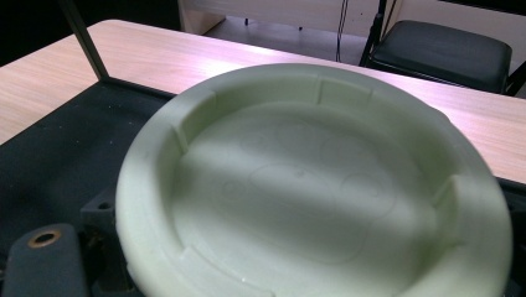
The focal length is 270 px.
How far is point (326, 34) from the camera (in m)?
1.797
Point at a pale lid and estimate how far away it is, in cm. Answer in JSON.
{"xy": [310, 186], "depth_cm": 8.8}
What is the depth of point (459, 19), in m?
1.185
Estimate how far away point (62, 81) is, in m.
0.351
